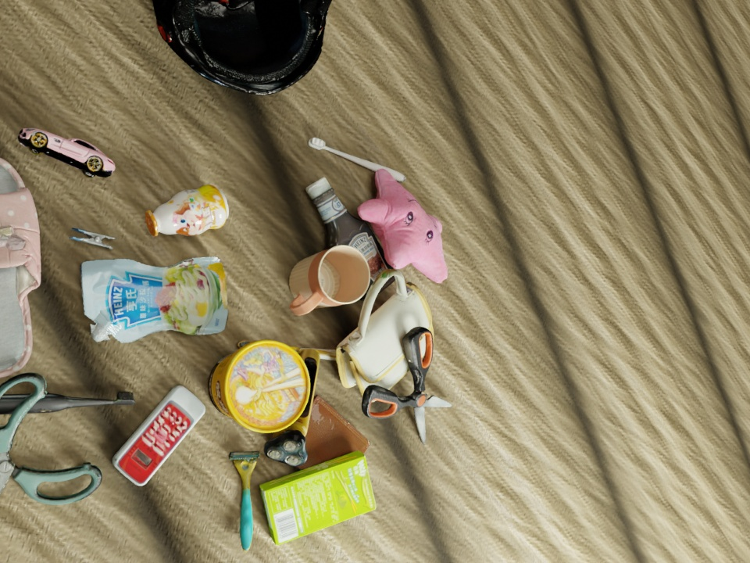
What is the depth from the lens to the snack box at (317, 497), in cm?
101.9
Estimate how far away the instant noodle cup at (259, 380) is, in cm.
96.7
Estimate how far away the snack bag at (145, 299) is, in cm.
96.2
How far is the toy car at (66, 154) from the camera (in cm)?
92.1
